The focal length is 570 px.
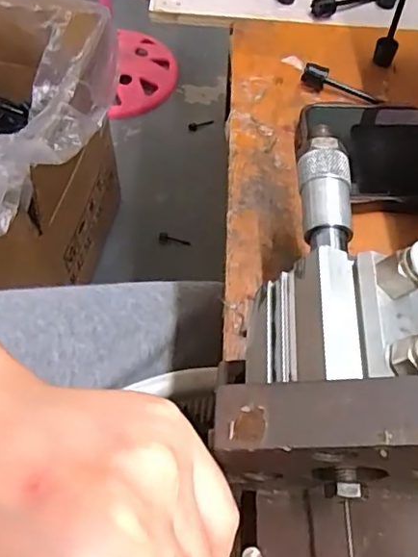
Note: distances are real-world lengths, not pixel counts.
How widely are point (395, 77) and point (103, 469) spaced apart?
1.121 ft

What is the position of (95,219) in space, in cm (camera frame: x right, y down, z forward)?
(-20.2, -10.8, 102.8)

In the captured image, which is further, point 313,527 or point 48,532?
point 313,527

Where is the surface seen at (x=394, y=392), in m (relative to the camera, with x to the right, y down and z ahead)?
(0.054, 0.033, 0.168)

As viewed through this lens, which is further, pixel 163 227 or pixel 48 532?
pixel 163 227

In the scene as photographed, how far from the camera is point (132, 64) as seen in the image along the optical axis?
1.327 m

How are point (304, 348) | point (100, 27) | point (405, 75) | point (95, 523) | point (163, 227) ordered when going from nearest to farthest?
1. point (95, 523)
2. point (304, 348)
3. point (405, 75)
4. point (100, 27)
5. point (163, 227)

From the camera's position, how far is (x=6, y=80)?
3.322 ft

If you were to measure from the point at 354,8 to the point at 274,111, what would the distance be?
0.139 meters

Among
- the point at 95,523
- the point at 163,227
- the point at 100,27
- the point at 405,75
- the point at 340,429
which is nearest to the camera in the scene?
the point at 95,523

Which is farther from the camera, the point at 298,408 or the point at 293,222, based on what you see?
the point at 293,222

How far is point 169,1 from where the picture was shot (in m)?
0.417

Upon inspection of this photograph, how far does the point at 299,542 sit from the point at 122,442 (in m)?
0.105

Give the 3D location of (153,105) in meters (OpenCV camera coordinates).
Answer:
(-0.132, -0.417, 1.335)

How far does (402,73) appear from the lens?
0.386 meters

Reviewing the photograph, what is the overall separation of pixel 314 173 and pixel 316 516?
0.139 m

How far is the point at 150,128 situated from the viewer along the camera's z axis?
1299mm

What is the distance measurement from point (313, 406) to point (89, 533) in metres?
0.072

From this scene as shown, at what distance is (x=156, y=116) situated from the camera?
1.314 metres

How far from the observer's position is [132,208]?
1.185 m

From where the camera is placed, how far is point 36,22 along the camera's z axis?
0.822 meters

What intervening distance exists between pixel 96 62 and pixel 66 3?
10.8cm

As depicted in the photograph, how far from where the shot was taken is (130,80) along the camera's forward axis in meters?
1.308
